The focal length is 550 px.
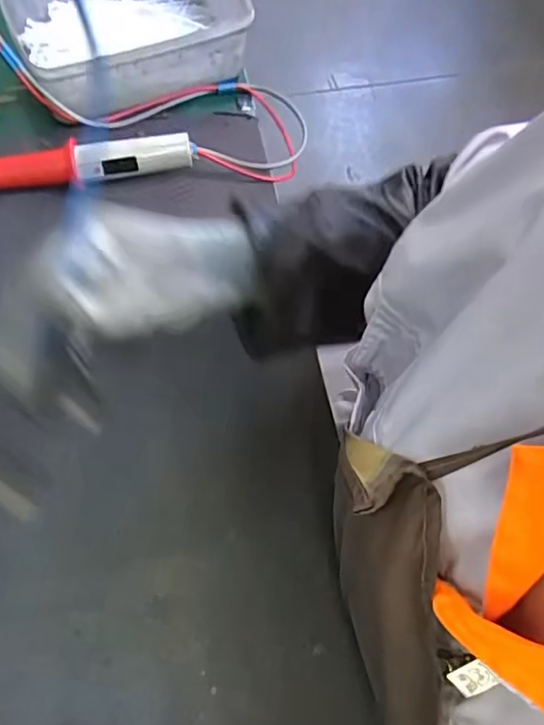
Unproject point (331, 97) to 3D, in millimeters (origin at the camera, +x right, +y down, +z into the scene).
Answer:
(161, -743, 1648)

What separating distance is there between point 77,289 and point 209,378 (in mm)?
211

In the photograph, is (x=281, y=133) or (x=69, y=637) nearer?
(x=69, y=637)

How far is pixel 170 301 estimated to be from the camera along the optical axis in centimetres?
27.9

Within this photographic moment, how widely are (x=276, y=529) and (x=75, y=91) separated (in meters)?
0.44

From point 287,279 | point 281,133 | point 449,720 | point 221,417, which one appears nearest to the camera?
point 449,720

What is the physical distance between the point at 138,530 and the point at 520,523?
0.995 feet

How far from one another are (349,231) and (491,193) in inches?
5.30

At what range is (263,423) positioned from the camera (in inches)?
17.83

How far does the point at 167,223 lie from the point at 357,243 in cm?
13.3

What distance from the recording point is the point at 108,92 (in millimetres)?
541

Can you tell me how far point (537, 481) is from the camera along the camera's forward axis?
0.20 m

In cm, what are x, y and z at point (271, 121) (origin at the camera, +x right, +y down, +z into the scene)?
(-0.4, -24.7, 59.4)

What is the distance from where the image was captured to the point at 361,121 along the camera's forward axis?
1.56 meters

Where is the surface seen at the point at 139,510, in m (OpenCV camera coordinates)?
(-0.108, 0.121, 0.427)

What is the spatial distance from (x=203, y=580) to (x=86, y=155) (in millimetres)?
383

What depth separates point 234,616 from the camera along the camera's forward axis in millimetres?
394

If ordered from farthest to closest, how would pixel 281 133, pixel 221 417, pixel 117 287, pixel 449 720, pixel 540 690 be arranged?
pixel 281 133
pixel 221 417
pixel 117 287
pixel 449 720
pixel 540 690

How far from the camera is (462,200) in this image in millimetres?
263

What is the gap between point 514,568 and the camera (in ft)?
0.67

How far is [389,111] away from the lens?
5.607 feet

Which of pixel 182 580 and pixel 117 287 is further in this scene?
pixel 182 580

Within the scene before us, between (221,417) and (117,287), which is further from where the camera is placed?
(221,417)
